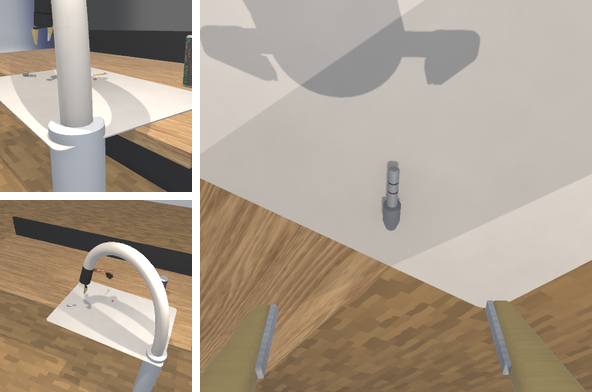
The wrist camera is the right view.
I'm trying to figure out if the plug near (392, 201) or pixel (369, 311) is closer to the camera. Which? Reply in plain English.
The nearer one is the plug near (392, 201).

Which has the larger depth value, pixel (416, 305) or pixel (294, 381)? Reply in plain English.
Pixel (294, 381), I'd say.

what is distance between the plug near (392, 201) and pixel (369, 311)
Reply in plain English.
Around 157.5 centimetres, point to point.

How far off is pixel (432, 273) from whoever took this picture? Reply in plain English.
It's about 31.8 centimetres away.

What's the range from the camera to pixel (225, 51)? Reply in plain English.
Estimated at 19.2 centimetres.

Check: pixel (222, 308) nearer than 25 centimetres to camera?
nope

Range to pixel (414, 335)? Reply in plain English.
Estimated at 188.1 centimetres.

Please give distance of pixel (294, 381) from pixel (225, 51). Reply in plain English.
The distance is about 250.5 centimetres.

